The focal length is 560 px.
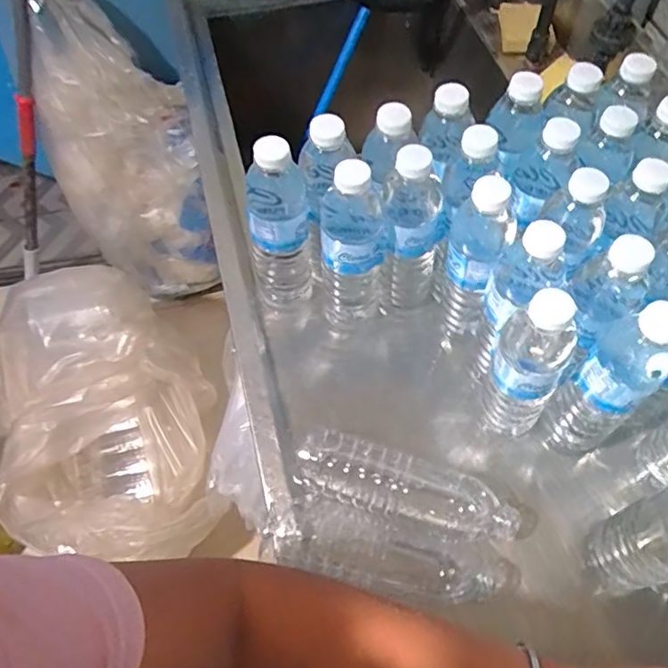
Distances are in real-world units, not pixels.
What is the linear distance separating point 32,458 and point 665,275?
1.15 meters

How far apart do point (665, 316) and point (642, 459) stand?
213 mm

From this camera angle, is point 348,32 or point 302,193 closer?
point 302,193

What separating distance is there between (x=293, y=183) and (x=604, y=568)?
45.9 centimetres

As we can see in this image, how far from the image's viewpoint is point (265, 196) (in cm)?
55.7

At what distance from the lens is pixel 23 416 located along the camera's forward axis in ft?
3.59

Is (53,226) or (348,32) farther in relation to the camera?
(53,226)

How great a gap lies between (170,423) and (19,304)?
40.2 cm

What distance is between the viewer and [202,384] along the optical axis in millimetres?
1212

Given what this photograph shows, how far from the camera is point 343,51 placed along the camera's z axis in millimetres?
1038

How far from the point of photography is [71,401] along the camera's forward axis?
112.5cm

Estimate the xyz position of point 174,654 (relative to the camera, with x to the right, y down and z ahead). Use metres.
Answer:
(-0.088, 0.178, 0.306)

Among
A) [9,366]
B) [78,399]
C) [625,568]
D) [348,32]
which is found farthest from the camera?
[9,366]

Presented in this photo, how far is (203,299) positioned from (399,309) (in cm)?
119.7

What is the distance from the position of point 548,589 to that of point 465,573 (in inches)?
3.14

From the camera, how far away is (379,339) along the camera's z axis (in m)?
0.64

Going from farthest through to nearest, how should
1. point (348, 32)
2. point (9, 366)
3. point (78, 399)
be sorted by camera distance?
point (9, 366)
point (78, 399)
point (348, 32)

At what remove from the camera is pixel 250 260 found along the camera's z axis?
0.69 meters

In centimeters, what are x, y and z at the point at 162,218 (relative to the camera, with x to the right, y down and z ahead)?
(-43.2, -29.1, 143.6)

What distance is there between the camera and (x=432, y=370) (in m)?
0.62

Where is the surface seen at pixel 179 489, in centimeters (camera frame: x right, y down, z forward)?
(-32.3, 32.8, 117.2)

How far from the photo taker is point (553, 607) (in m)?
0.48

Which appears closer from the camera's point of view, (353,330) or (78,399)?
(353,330)
